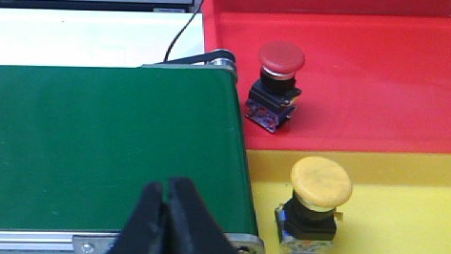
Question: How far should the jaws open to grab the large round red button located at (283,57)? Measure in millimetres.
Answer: 36

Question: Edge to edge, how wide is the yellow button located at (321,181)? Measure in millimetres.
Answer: 36

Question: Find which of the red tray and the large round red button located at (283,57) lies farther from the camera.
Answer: red tray

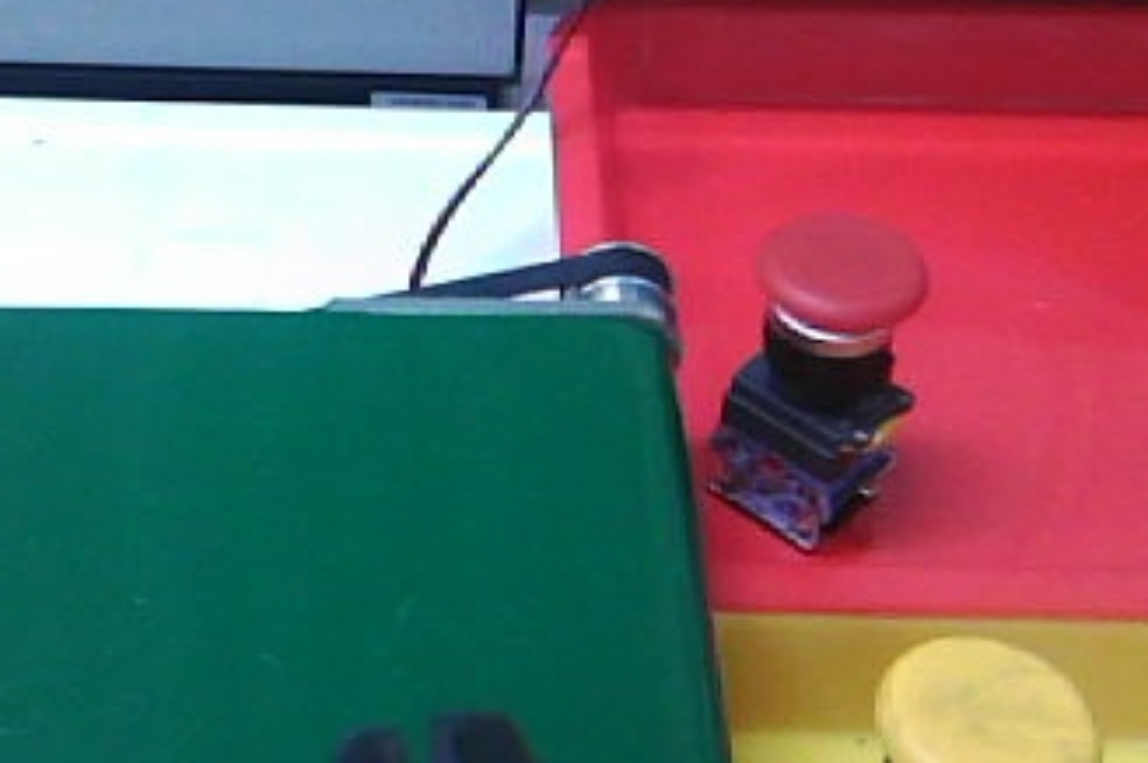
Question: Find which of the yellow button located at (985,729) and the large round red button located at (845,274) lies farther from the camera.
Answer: large round red button

